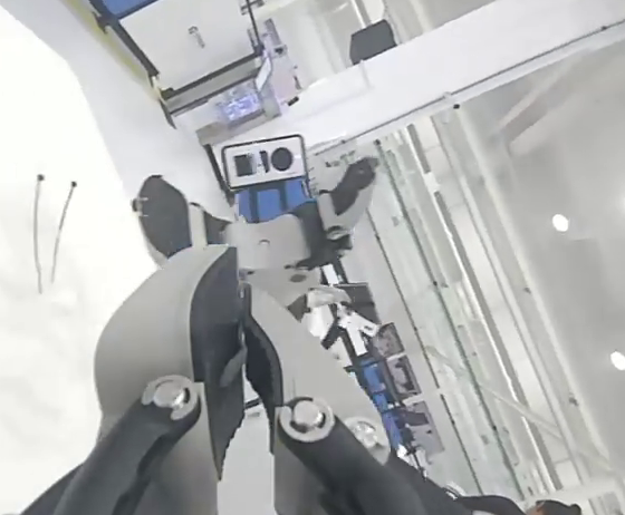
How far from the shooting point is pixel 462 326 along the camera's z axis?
568.1 centimetres

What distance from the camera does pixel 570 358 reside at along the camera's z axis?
16.872 feet

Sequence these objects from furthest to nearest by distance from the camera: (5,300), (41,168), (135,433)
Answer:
(41,168) → (5,300) → (135,433)

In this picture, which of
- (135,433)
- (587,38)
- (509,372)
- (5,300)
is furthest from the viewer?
(509,372)

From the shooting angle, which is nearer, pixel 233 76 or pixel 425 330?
pixel 233 76

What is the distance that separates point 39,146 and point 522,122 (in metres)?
4.95

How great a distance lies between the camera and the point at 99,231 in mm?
583

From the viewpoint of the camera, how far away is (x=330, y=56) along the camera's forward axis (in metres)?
5.25

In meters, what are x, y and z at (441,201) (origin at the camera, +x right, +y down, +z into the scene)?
(1.330, -0.580, 5.620)

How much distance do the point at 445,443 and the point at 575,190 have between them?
291.5cm

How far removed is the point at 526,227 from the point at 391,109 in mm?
2355

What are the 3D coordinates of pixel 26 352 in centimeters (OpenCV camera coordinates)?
(-21.7, 7.3, 35.2)

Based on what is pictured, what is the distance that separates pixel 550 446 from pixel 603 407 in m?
0.73

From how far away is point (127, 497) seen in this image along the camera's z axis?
73 mm

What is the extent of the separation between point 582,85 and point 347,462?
15.416 feet

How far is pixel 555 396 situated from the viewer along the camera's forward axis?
208.65 inches

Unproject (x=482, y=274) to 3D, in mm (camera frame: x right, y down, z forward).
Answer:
(1743, 195, 5578)

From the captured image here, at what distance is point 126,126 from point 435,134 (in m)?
3.69

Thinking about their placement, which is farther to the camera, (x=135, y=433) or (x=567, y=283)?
(x=567, y=283)

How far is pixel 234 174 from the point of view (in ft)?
1.29

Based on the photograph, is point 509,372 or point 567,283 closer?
point 567,283

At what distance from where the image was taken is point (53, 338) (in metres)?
0.40

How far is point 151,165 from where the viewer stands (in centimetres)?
299.6
